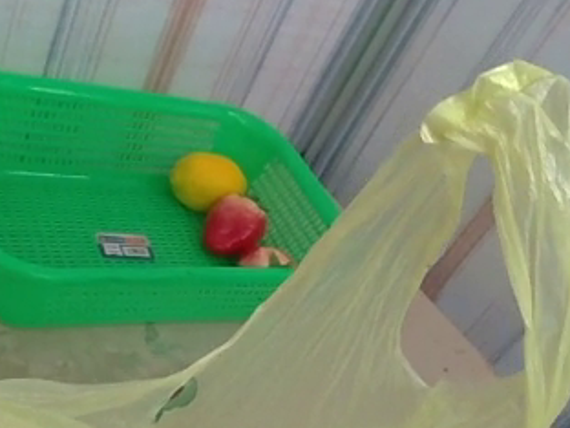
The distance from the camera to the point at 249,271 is 59.1 cm.
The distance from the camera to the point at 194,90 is 83.1 cm.
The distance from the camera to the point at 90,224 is 68.2 cm.
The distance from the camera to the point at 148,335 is 60.9 cm.
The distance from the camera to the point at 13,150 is 67.1 cm.
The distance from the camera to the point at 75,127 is 69.7 cm.
